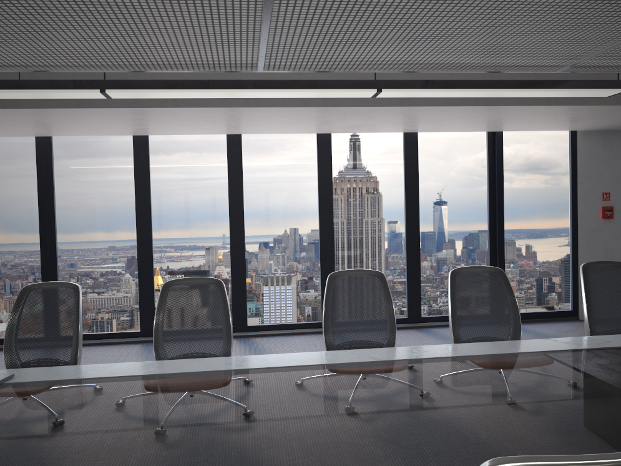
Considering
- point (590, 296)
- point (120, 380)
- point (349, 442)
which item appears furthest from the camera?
point (590, 296)

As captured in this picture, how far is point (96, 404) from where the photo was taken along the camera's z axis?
7.99 feet

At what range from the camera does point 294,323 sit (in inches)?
282

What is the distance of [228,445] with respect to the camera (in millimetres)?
1969

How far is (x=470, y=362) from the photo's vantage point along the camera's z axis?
9.65 feet

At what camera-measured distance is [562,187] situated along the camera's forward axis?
295 inches

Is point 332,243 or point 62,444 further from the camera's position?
point 332,243

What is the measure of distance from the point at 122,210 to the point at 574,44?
560cm

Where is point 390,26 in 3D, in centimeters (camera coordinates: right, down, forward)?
(33, -84, 226)

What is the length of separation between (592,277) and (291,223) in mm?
3988

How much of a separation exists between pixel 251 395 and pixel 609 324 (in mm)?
2607

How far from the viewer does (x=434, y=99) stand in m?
5.29

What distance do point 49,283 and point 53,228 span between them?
11.7 feet

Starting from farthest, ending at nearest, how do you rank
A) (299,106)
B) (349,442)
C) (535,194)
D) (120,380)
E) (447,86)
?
(535,194) → (299,106) → (447,86) → (120,380) → (349,442)

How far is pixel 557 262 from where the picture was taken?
7.52m

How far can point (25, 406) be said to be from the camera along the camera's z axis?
2.43m

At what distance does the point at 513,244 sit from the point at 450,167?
4.44ft

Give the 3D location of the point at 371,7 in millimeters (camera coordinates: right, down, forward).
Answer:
(225, -830, 2035)

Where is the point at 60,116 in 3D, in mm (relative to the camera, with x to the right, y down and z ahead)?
(-2381, -1110, 5264)

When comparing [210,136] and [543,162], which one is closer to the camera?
[210,136]

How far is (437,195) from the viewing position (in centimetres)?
735

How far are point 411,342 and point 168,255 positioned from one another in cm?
317
